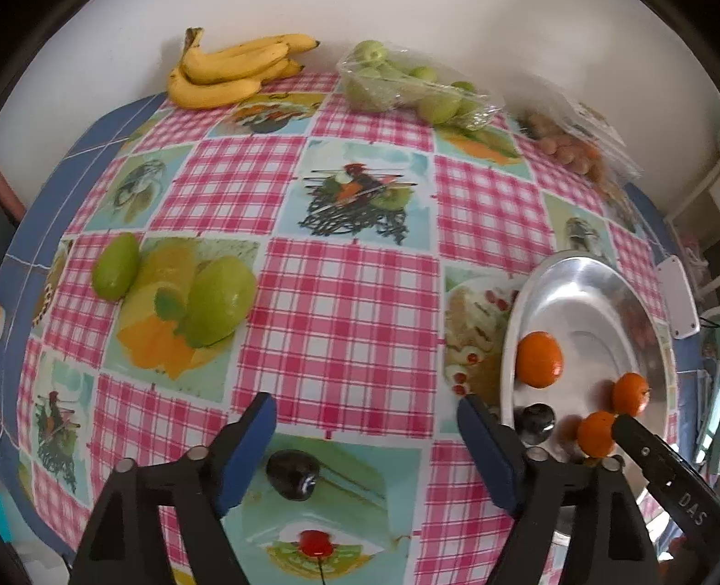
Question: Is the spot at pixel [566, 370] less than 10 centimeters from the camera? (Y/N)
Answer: N

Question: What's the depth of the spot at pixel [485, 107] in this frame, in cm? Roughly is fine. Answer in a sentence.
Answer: Measured from the camera, the spot at pixel [485, 107] is 23 centimeters away.

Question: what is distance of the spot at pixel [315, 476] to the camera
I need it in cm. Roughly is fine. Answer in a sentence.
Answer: The spot at pixel [315, 476] sits 12 centimeters from the camera.

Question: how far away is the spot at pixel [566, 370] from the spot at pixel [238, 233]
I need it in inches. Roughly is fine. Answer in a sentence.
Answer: The distance separating the spot at pixel [238, 233] and the spot at pixel [566, 370] is roughly 11 inches.

